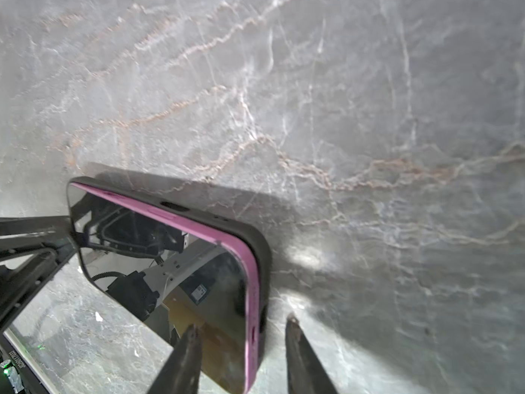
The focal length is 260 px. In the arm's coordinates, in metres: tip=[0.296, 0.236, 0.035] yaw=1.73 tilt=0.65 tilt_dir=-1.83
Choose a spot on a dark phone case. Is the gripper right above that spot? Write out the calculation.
Dark phone case: at (255, 244)
Spot straight below the gripper: (250, 326)
Gap right in the image ≈ -0.003 m
Gap up in the image ≈ 0.029 m
Image right, in the arm's axes = (cos(yaw), sin(yaw)) = (cos(1.73), sin(1.73)) = (-0.159, 0.987)
Image up, in the arm's axes = (-sin(yaw), cos(yaw)) = (-0.987, -0.159)
Move = gap right · image right + gap up · image up = -0.003 · (-0.159, 0.987) + 0.029 · (-0.987, -0.159) = (-0.028, -0.008) m
New position = tip + move = (0.296, 0.236) + (-0.028, -0.008) = (0.268, 0.228) m
Distance to move = √((-0.028)² + (-0.008)²) = 0.029 m
Lined up (within 0.02 m)? 0.029 ≥ 0.02, so no
